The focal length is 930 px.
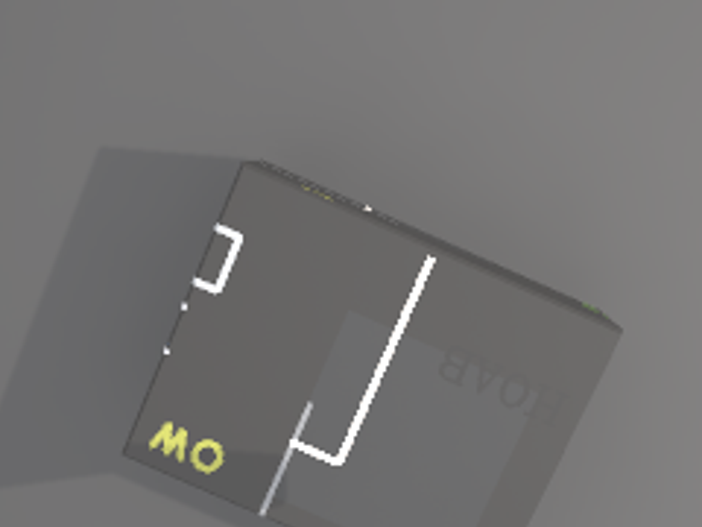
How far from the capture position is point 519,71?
194 mm

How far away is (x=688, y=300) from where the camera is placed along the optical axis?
0.197 metres

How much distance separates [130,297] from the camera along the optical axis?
0.206 m

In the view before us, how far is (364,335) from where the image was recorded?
6.98 inches

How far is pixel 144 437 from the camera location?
18.3 cm

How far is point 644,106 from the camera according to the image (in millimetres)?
193

